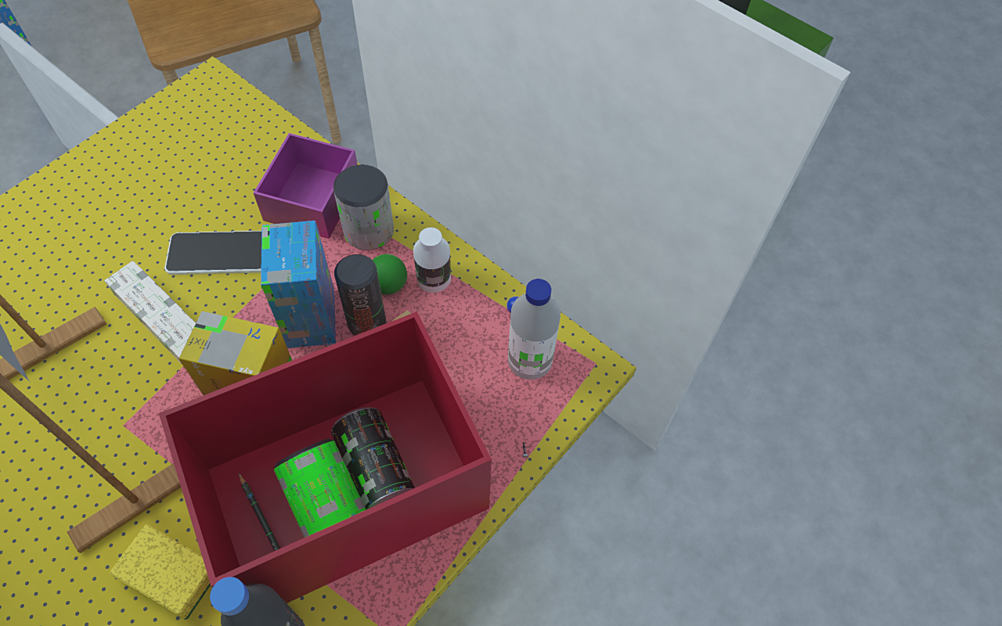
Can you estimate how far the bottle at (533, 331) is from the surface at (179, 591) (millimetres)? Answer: Approximately 499 mm
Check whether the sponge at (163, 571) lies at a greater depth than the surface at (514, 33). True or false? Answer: False
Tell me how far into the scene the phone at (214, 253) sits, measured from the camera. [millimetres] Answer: Approximately 1191 mm
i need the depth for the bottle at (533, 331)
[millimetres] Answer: Approximately 1001 mm
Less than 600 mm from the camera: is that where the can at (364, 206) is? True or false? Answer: False
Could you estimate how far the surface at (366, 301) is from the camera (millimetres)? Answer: Approximately 1053 mm
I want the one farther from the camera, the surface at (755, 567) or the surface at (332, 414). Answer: The surface at (755, 567)
